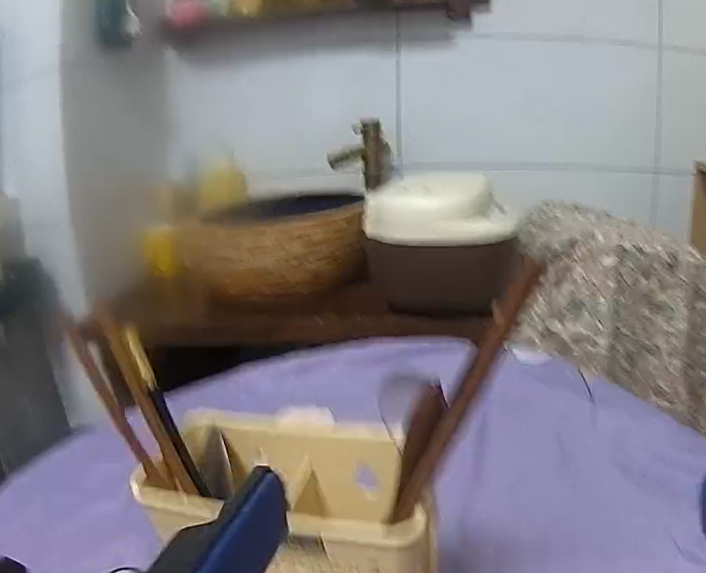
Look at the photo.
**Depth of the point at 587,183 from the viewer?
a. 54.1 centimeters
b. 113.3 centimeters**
b

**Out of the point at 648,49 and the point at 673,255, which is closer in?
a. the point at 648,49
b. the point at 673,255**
b

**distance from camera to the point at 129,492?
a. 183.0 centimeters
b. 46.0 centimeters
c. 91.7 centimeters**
b

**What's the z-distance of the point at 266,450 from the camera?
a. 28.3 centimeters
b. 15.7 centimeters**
a

